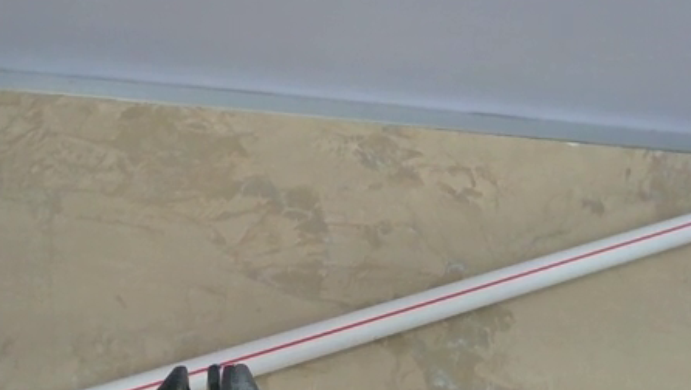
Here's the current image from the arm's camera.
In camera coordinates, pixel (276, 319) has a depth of 50 cm.
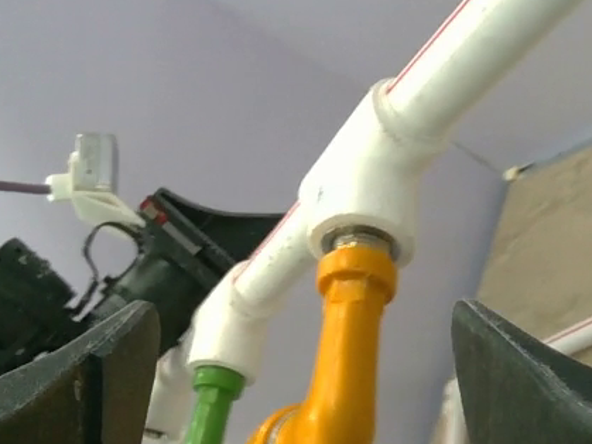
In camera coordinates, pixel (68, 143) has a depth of 76 cm.
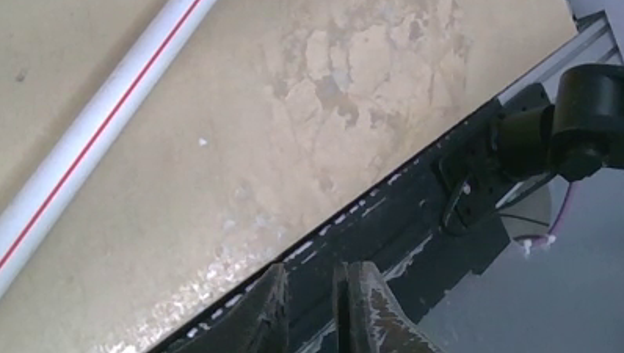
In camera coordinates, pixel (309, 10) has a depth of 53 cm.
